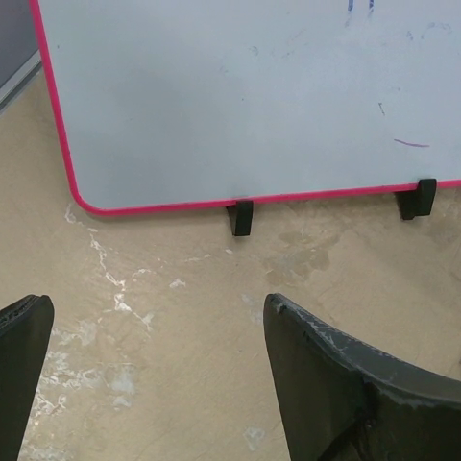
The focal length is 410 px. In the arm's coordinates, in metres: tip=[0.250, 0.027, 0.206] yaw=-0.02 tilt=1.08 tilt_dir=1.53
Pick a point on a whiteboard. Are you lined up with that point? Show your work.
Whiteboard: at (271, 100)
Where the gripper would land if lowered vertically: (157, 324)
Offset right in the image: about 0.078 m
Offset up in the image: about 0.152 m
Image right, in the arm's axes = (cos(yaw), sin(yaw)) = (cos(-0.02), sin(-0.02)) = (1.000, -0.020)
Image up, in the arm's axes = (-sin(yaw), cos(yaw)) = (0.020, 1.000)
Move = offset right * image right + offset up * image up = 0.078 * (1.000, -0.020) + 0.152 * (0.020, 1.000) = (0.081, 0.150) m
Goal = tip + move = (0.250, 0.027) + (0.081, 0.150) = (0.331, 0.177) m
Length of the move = sqrt(0.081^2 + 0.150^2) = 0.170 m
Lined up (within 0.02 m)? 0.170 >= 0.02, so no
